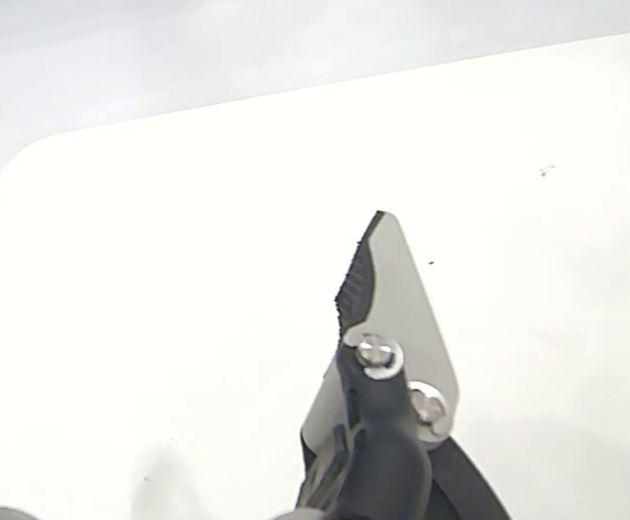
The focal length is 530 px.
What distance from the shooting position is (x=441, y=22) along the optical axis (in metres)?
1.802

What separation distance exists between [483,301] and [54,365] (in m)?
0.243

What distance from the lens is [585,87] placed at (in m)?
0.453

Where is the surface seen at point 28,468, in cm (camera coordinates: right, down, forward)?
(-14.1, 10.9, 24.6)

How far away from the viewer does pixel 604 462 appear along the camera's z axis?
28.2 cm

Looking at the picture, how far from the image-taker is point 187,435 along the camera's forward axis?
0.267m

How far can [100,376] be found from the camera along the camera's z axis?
27.9 centimetres

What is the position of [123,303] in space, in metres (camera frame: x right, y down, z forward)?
(-0.113, 0.028, 0.307)

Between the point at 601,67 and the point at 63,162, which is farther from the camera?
the point at 601,67

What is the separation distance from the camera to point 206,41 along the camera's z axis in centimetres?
172.0

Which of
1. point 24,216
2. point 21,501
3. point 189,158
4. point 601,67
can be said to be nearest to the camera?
point 21,501

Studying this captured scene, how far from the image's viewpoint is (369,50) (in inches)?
66.96

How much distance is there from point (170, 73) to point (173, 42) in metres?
0.187

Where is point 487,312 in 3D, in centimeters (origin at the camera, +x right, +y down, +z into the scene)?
(9.0, 2.8, 32.6)

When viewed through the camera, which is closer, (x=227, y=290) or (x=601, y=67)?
(x=227, y=290)

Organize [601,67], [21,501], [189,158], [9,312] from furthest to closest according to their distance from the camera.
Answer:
[601,67], [189,158], [9,312], [21,501]

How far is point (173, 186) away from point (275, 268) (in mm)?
101

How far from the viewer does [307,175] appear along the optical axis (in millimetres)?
382

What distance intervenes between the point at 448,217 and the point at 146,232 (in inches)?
7.55

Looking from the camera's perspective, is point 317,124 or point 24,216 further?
point 317,124

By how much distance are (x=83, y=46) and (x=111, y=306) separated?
1.720m

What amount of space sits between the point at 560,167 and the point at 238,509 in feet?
0.985

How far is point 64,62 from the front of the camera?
1618 millimetres
